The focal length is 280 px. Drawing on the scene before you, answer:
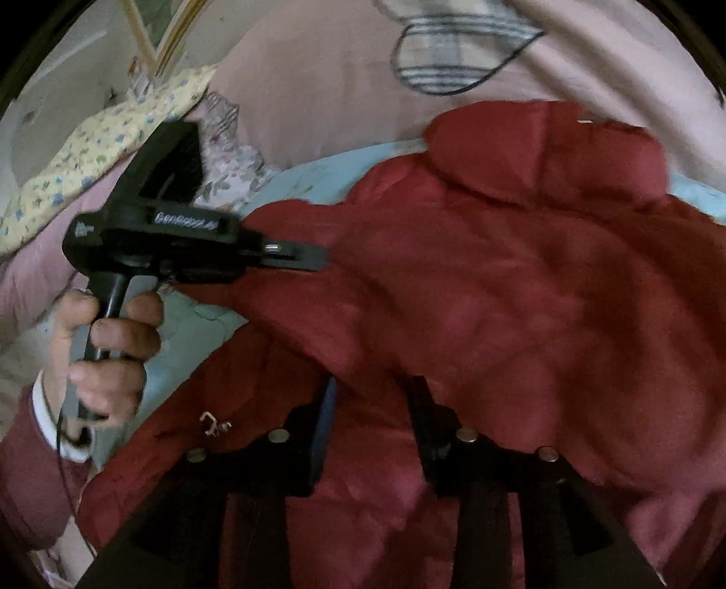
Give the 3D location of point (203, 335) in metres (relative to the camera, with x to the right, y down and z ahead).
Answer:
(-0.221, 0.035, 0.328)

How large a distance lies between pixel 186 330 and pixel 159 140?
30.7cm

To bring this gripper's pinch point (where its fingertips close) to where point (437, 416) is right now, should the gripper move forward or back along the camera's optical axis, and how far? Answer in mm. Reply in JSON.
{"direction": "back", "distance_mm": 35}

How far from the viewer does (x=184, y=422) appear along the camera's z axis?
196 mm

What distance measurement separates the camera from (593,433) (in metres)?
0.097

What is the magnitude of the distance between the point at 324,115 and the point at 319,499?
494mm

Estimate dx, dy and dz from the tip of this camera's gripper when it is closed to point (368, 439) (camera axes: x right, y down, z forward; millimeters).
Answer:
(-1, 36, 17)

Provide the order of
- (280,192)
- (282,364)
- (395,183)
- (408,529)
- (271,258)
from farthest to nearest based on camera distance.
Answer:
1. (280,192)
2. (395,183)
3. (282,364)
4. (271,258)
5. (408,529)

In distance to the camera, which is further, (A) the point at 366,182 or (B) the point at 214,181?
(B) the point at 214,181

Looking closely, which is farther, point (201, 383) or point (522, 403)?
point (201, 383)

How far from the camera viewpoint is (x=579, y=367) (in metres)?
0.124

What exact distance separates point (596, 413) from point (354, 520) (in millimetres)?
142

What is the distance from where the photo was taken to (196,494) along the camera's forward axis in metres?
0.052

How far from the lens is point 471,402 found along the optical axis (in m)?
0.140

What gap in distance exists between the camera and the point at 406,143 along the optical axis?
343mm

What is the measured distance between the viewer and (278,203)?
1.166ft

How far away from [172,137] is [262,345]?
182 millimetres

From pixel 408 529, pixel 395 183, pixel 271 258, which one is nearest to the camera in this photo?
pixel 408 529

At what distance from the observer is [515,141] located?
19.3cm

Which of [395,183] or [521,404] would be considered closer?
[521,404]

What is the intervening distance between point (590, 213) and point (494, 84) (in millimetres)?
192

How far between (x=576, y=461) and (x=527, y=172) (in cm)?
22.4

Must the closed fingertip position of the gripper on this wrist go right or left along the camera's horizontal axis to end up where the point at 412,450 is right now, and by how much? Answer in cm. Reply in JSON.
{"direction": "right", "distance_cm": 2.3}

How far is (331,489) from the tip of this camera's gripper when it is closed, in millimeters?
68

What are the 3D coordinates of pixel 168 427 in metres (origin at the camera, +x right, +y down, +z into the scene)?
(-0.185, 0.109, 0.193)

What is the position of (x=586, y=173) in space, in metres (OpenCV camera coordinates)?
(0.183, -0.115, 0.160)

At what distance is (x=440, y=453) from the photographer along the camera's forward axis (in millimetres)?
76
